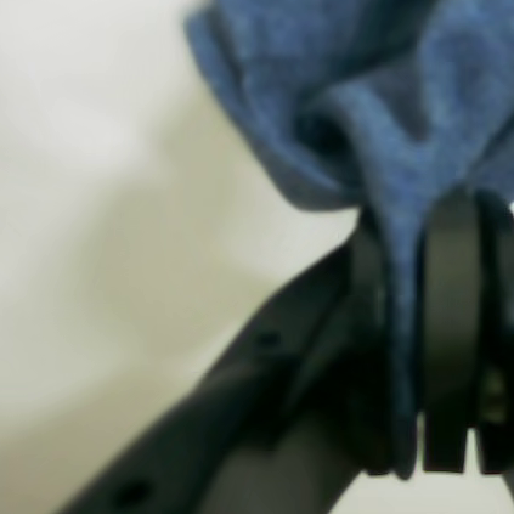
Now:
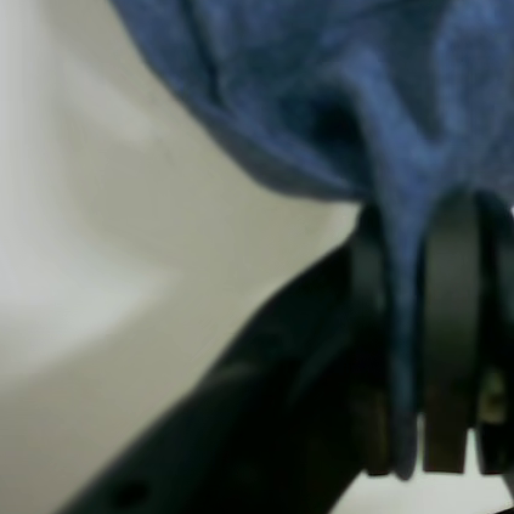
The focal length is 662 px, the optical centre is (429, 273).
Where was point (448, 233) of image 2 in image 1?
on the gripper
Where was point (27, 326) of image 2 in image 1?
out of view
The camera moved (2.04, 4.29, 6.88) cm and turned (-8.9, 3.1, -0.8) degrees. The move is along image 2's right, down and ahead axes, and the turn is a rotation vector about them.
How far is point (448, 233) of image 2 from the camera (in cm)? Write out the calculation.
Match in image 1: it moves with the camera, so can't triangulate
Depth ≈ 9.3 cm
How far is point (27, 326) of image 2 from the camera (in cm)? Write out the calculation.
Match in image 1: out of view, so can't triangulate
Depth ≈ 24.4 cm
